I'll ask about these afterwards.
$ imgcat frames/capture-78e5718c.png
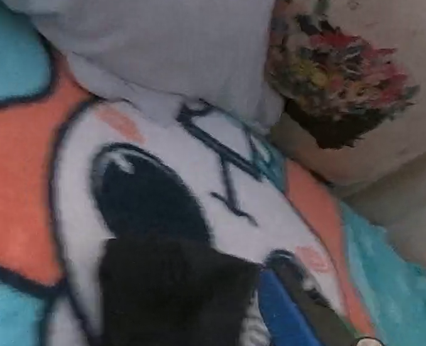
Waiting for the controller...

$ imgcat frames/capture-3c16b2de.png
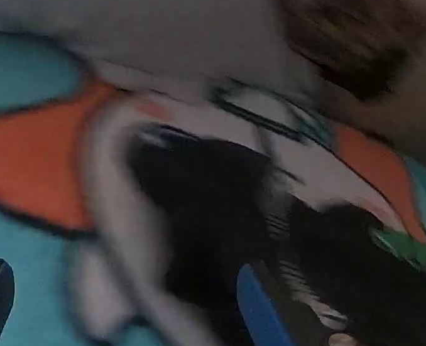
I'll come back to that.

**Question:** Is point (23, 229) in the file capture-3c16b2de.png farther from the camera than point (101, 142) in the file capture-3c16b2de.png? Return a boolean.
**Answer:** false

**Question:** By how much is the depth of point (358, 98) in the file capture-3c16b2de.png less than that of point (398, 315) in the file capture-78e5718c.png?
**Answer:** 121 mm

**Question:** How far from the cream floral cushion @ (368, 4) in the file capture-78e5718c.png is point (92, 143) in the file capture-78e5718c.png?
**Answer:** 249 mm

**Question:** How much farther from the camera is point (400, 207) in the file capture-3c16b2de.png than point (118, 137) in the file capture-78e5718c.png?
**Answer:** 145 mm

